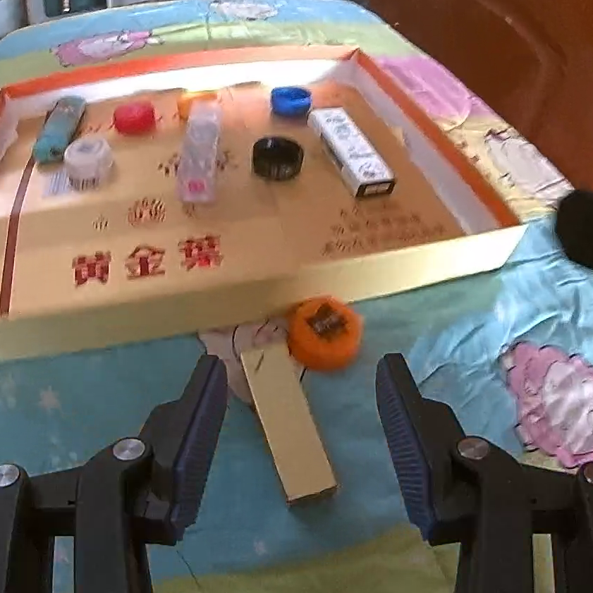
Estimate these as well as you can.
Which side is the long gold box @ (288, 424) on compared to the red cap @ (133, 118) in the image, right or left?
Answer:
right
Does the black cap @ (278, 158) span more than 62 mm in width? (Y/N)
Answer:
N
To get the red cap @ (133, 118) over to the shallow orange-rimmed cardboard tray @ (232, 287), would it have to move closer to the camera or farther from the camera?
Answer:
closer
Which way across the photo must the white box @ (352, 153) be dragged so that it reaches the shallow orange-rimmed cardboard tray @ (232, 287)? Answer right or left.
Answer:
left
